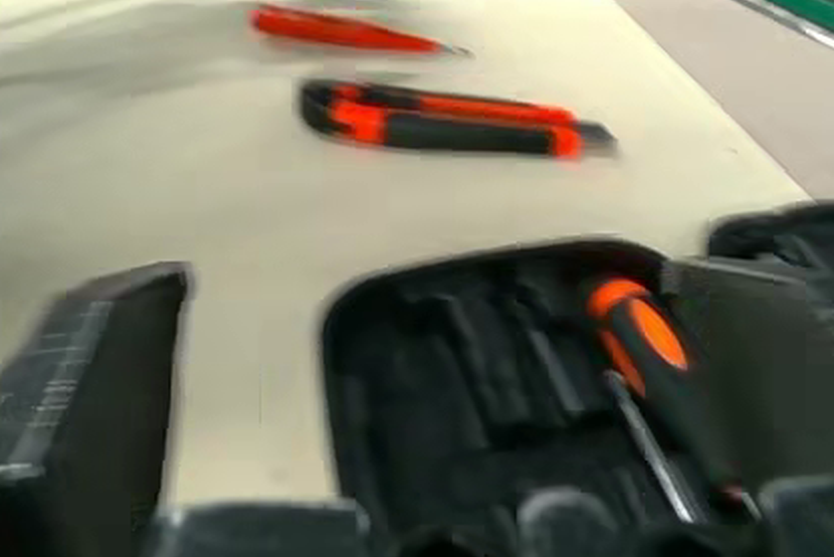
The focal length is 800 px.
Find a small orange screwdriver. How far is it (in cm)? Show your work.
Position in the image: (274, 21)
Edge pixels: (251, 17), (467, 53)
Apparent span = sqrt((467 - 251)**2 + (53 - 17)**2) = 219 px
True span ~ 12.5 cm
Depth = focal length * true span / apparent span = 800 * 12.5 / 219 = 45.7 cm
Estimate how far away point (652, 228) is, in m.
0.355
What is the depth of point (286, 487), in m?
0.247
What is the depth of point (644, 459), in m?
0.241
